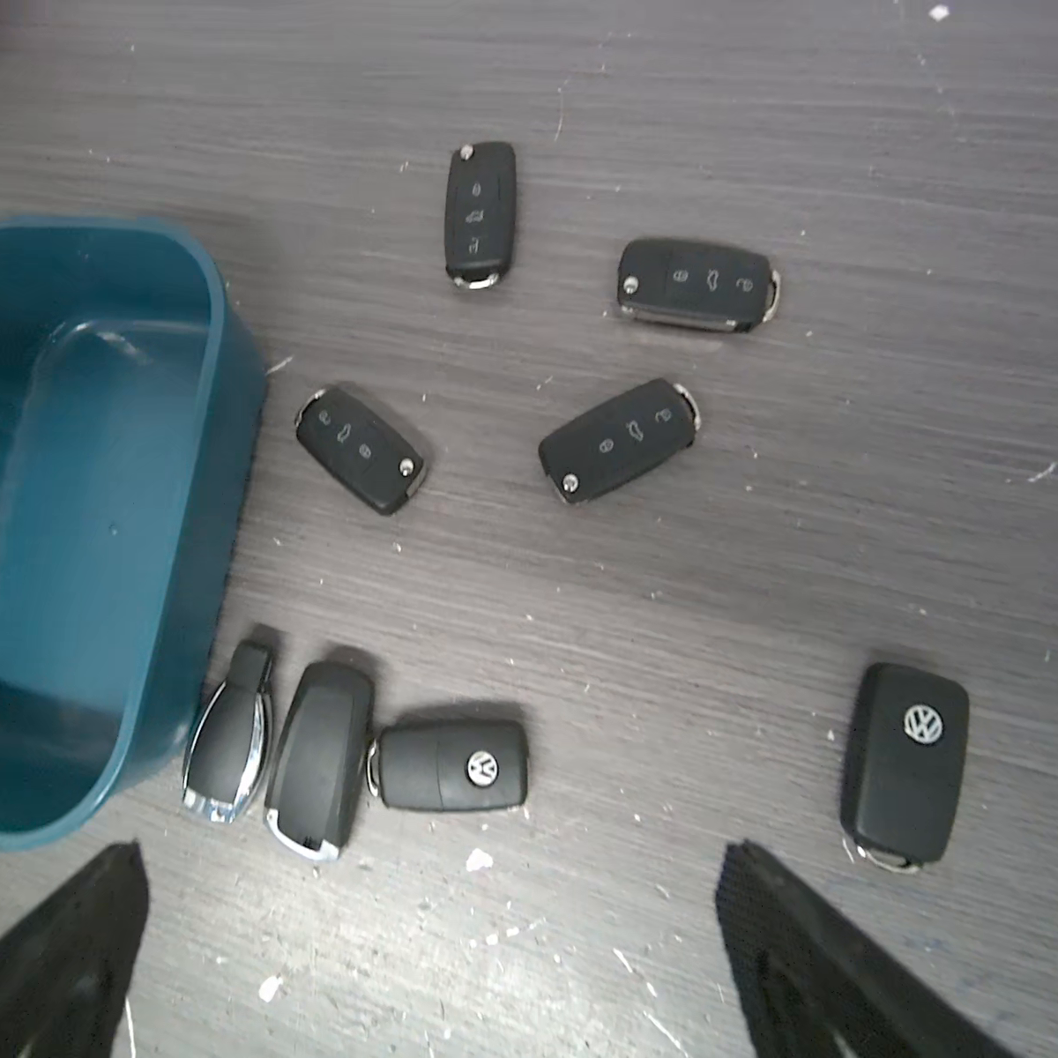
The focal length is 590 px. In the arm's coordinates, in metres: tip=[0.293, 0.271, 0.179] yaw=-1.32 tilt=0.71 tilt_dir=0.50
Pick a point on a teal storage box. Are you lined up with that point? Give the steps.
Teal storage box: at (237, 432)
Where the gripper would land if lowered vertically: (539, 750)
Offset right in the picture ≈ -0.129 m
Offset up in the picture ≈ 0.129 m
Picture right, in the arm's axes = (cos(yaw), sin(yaw)) = (cos(-1.32), sin(-1.32)) = (0.248, -0.969)
Picture up, in the arm's axes = (-sin(yaw), cos(yaw)) = (0.969, 0.248)
Move = offset right × picture right + offset up × picture up = -0.129 × (0.248, -0.969) + 0.129 × (0.969, 0.248) = (0.093, 0.157) m
Target = tip + move = (0.293, 0.271) + (0.093, 0.157) = (0.386, 0.428) m
Distance to move = √(0.093² + 0.157²) = 0.182 m
Lined up (within 0.02 m)? 0.182 ≥ 0.02, so no
